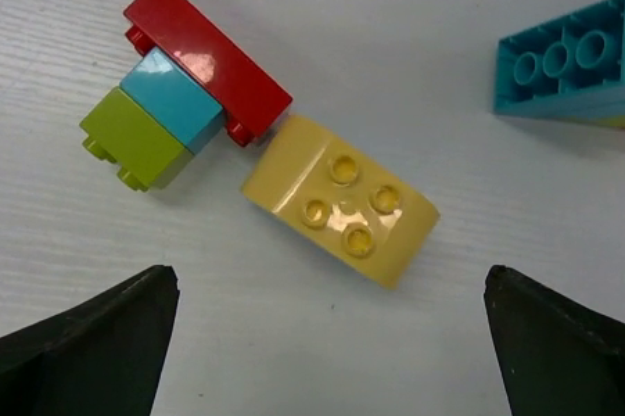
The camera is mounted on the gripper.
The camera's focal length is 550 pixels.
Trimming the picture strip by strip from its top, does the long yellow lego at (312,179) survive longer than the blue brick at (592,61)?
yes
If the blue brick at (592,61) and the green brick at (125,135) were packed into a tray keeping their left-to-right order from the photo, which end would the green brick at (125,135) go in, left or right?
left
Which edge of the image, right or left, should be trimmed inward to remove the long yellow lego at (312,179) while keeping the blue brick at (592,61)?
left
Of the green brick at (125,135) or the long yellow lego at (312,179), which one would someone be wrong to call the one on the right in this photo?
the green brick
